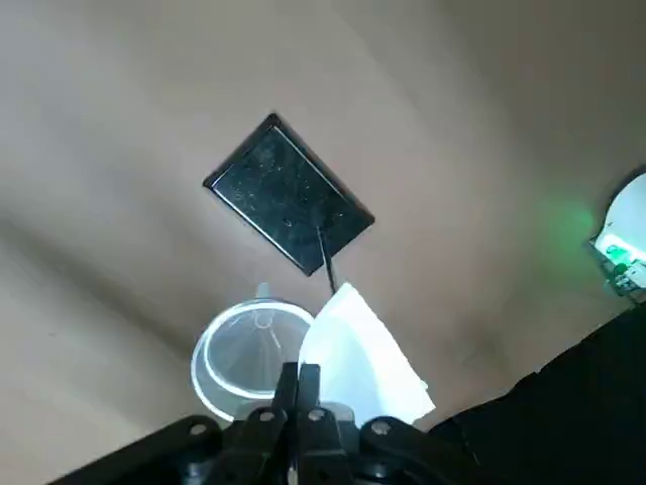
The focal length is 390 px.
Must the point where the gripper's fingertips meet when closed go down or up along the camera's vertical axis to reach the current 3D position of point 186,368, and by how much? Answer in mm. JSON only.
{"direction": "down", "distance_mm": 155}

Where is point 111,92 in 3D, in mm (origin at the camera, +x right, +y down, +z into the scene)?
(-252, -180, 459)

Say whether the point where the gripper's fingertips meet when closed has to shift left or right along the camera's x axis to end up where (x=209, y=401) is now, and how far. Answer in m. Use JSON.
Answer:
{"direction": "left", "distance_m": 0.065}

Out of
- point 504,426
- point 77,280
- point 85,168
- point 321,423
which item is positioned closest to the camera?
point 321,423

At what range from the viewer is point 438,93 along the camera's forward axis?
0.507 metres

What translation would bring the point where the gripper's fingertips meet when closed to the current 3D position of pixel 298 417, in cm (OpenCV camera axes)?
(0.1, -0.7, -4.8)

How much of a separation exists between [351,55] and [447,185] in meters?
0.226

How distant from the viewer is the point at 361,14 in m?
0.455

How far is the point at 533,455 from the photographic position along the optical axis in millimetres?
677

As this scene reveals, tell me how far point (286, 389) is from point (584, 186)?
0.641 m

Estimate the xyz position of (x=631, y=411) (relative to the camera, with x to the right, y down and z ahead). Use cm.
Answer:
(48.9, 26.7, 61.9)

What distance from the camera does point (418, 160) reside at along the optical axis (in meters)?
0.544

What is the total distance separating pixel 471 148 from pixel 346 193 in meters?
0.186

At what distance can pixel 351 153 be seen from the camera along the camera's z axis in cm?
52.8

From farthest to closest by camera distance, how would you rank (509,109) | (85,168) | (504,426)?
(504,426) → (509,109) → (85,168)

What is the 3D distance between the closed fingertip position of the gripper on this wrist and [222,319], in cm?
9.5

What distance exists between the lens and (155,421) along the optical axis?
70.7 centimetres

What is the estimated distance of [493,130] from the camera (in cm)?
53.9

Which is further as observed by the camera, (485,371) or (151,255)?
(485,371)

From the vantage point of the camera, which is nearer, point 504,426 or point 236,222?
point 236,222

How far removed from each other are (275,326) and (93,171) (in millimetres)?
373

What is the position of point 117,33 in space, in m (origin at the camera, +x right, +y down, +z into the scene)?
(-0.232, -0.236, 0.434)

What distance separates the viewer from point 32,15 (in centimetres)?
41.8

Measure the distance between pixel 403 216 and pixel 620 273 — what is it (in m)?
0.413

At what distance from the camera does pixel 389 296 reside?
64.3 centimetres

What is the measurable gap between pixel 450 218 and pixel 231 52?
38.0 cm
